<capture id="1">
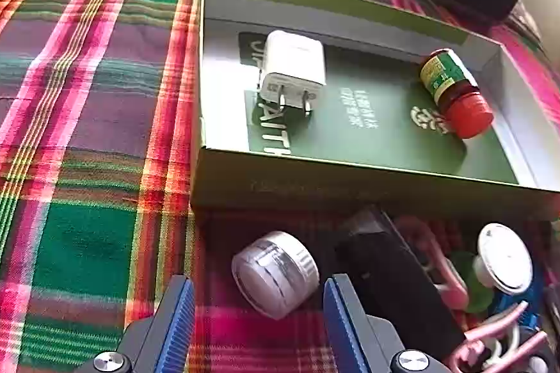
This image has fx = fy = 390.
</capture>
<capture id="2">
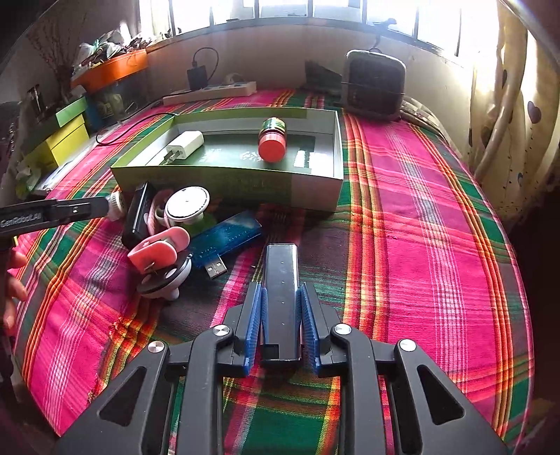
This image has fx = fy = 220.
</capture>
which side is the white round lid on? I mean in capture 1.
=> right
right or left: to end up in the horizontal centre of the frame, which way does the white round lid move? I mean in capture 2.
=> right
